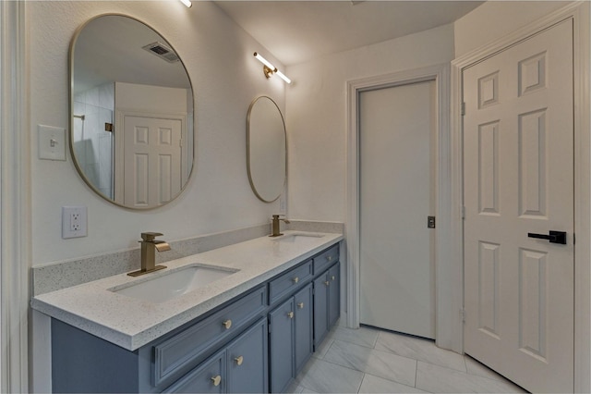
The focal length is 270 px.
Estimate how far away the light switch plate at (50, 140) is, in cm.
103.8
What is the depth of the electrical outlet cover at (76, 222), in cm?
110.1
